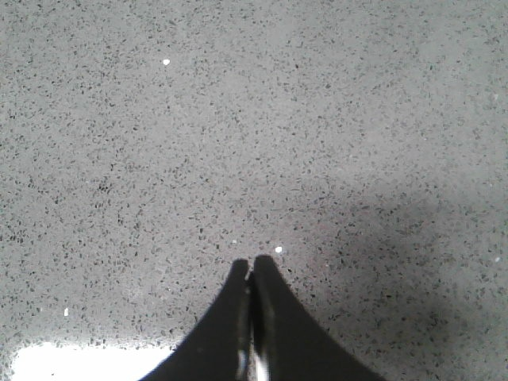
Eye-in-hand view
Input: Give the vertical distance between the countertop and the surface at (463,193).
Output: About 0.0cm.
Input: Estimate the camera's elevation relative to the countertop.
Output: About 24.9cm.
